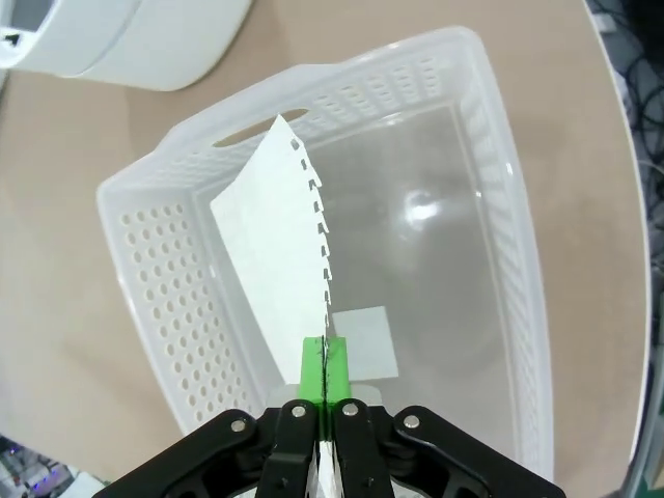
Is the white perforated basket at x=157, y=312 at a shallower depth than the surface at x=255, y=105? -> No.
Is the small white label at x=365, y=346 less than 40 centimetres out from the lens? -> Yes.
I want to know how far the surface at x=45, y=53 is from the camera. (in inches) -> About 4.8 inches.
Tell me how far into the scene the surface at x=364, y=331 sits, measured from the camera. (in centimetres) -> About 23.6 centimetres.
